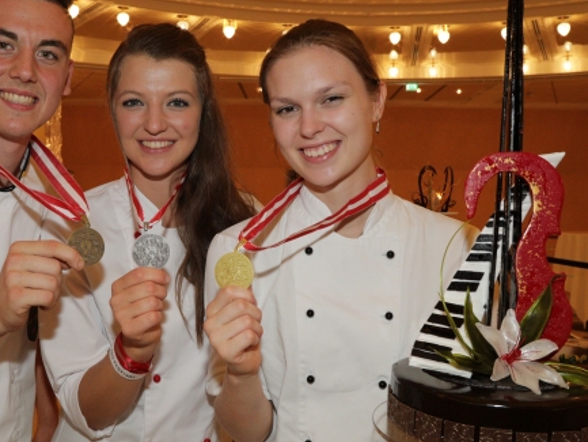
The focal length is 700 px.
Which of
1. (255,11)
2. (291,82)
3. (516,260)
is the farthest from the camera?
(255,11)

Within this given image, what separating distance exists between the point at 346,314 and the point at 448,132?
1535 cm

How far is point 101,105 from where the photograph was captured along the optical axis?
656 inches

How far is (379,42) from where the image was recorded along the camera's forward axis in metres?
11.7

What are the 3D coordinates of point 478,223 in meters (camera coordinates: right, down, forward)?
(4.54, 0.07, 17.68)

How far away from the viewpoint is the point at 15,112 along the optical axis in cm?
188

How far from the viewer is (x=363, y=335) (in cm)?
183

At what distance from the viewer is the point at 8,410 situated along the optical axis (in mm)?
1910

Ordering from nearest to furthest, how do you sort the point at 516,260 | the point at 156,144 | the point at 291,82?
the point at 516,260 < the point at 291,82 < the point at 156,144

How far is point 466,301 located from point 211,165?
1.17 m

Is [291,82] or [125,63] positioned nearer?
[291,82]

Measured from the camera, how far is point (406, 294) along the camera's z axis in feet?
6.17

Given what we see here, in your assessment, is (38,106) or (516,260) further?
(38,106)

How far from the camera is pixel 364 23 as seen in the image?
1035cm

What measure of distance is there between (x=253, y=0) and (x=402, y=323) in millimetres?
8603

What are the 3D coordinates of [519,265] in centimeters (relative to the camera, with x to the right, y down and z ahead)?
(48, 10, 153)

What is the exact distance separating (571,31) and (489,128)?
18.8 ft

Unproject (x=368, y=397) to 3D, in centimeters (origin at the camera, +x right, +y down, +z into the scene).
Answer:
(19, 45, 180)

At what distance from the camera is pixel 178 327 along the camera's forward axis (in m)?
2.16

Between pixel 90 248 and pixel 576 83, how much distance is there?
46.2 ft

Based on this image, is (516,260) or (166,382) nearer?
(516,260)

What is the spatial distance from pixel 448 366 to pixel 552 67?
11226mm

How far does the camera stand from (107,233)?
2.19 metres
